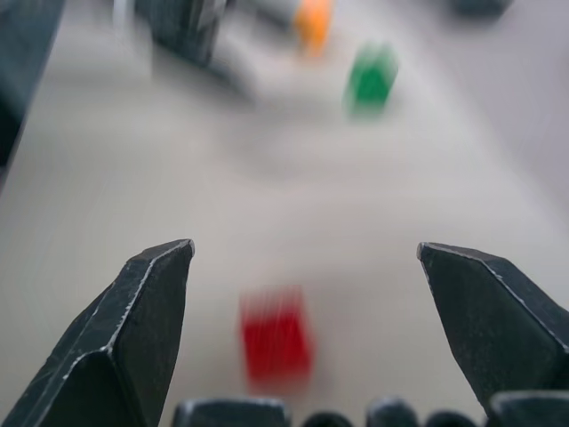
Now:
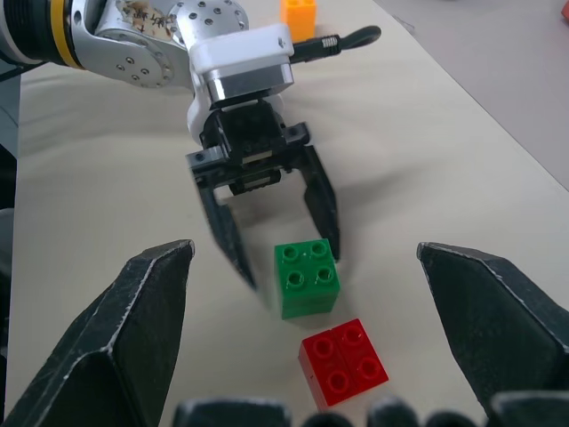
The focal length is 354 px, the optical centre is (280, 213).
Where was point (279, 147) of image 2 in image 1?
moved
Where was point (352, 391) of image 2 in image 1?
[266, 373]
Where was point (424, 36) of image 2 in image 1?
[433, 60]
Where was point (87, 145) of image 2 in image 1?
[83, 119]
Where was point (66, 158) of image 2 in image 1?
[60, 128]
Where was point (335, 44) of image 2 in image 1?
moved
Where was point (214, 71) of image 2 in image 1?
moved
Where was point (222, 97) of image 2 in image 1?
moved
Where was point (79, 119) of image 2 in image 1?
[83, 96]
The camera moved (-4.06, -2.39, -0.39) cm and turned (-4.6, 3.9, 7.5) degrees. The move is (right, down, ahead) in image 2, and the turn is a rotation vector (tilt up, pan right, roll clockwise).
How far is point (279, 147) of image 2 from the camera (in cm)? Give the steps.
Match in image 1: it moved, so can't triangulate
Depth ≈ 20.2 cm
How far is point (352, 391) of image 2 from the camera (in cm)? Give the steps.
Match in image 1: (266, 373)
Lens distortion: small
Without the rotation = (266, 373) rotated by (4.6, -3.9, -7.5) degrees = (261, 342)
Disparity in x = 261 − 352 = -91 px
Pixels from centre = 261 − 280 = -19 px
Depth = (focal length × move right − pixels from centre × move ahead) ÷ disparity = (354 × (-4.06) − (-19) × (-0.39)) ÷ (-91) = (-1437.24 − 7.41) ÷ (-91) = -1444.65 ÷ (-91) = 15.9 cm
